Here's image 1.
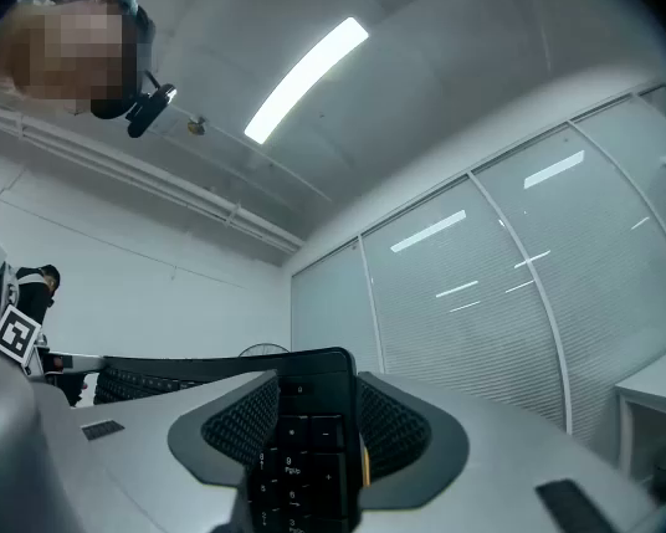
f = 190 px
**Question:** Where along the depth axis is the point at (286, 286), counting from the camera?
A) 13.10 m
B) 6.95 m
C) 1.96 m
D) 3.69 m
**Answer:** C) 1.96 m

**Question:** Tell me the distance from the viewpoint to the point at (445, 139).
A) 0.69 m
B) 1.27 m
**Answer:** B) 1.27 m

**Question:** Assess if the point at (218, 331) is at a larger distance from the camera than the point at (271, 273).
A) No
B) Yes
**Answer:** A) No

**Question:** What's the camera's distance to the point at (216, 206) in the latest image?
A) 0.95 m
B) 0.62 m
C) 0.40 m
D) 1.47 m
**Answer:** D) 1.47 m

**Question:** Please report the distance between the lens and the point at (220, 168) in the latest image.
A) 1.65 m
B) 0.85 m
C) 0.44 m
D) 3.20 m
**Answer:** A) 1.65 m

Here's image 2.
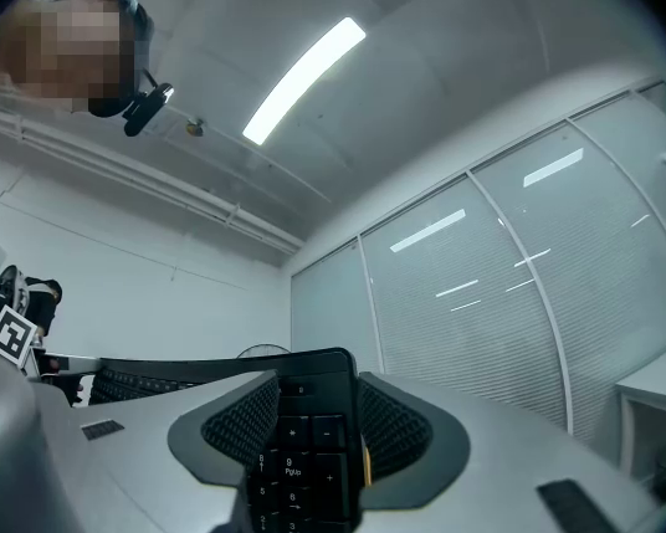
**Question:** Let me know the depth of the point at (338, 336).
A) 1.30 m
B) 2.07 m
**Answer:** A) 1.30 m

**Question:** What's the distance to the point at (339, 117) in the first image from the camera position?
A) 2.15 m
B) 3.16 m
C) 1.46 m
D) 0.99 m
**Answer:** C) 1.46 m

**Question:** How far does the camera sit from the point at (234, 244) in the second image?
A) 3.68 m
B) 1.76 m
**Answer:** B) 1.76 m

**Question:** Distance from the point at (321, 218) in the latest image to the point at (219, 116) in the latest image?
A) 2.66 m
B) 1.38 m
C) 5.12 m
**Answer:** B) 1.38 m

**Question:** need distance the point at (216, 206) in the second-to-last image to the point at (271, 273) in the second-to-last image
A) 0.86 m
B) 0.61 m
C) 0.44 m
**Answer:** A) 0.86 m

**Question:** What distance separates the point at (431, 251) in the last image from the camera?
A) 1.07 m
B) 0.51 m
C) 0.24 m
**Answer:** A) 1.07 m

